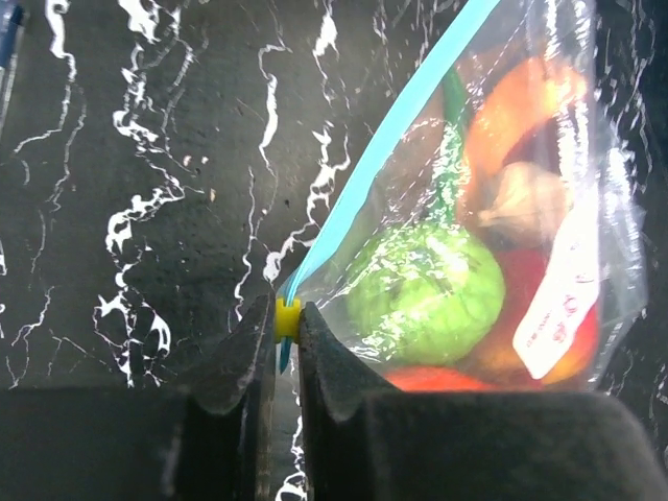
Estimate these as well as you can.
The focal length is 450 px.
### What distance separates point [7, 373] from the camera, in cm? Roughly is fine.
28 centimetres

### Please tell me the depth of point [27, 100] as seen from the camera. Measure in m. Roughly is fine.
0.28 metres

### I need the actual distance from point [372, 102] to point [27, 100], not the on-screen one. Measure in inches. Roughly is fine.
9 inches

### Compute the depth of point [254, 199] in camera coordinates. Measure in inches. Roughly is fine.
12 inches

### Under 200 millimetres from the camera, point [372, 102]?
No

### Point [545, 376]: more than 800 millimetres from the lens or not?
No

